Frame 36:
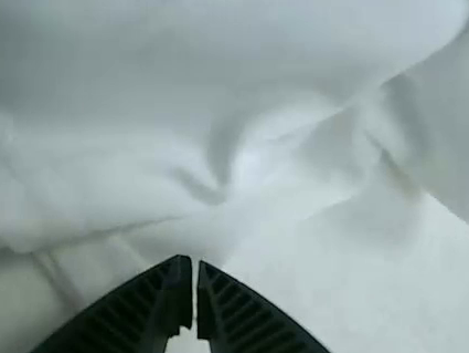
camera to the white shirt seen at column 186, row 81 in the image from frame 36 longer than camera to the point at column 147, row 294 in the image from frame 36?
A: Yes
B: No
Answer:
A: Yes
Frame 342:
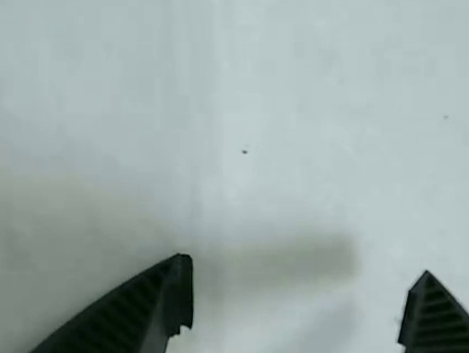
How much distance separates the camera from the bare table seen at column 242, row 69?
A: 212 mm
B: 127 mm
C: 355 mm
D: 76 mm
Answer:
B: 127 mm
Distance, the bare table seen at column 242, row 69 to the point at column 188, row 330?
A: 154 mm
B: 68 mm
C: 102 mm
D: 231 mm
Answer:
B: 68 mm
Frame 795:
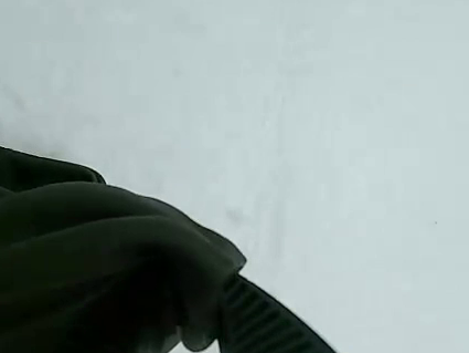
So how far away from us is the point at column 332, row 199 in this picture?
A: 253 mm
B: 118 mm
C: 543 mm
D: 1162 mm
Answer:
A: 253 mm
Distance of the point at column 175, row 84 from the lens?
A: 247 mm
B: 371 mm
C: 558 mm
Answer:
A: 247 mm
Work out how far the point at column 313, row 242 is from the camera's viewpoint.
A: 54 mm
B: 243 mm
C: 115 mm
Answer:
B: 243 mm
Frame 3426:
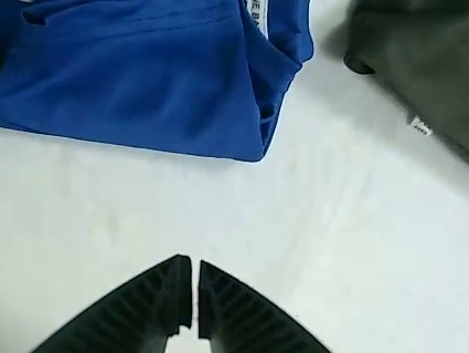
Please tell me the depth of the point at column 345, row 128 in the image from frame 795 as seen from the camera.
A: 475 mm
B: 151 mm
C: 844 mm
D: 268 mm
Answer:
D: 268 mm
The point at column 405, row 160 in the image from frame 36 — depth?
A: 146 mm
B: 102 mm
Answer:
A: 146 mm
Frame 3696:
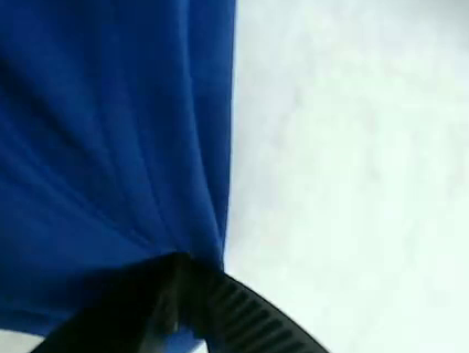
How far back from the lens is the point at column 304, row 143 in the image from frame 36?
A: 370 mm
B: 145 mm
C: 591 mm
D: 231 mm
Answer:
B: 145 mm
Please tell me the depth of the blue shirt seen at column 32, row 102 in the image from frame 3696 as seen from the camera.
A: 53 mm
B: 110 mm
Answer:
B: 110 mm
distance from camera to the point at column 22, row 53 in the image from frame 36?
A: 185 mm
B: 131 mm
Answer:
B: 131 mm
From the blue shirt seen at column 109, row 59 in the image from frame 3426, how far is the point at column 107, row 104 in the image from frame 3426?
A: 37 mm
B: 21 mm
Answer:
B: 21 mm
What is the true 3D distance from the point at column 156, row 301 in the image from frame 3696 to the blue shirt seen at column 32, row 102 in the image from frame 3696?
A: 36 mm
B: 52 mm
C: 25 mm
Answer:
B: 52 mm
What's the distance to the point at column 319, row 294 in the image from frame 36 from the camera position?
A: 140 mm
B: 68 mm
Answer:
A: 140 mm
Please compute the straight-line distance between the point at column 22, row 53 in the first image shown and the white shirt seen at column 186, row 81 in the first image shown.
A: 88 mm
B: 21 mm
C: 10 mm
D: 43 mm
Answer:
D: 43 mm
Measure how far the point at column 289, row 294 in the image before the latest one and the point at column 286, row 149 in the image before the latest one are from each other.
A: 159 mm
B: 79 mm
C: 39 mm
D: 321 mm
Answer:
B: 79 mm
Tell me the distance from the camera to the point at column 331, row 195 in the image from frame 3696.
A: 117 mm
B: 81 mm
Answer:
A: 117 mm
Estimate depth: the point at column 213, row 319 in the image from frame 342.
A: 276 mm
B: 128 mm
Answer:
B: 128 mm
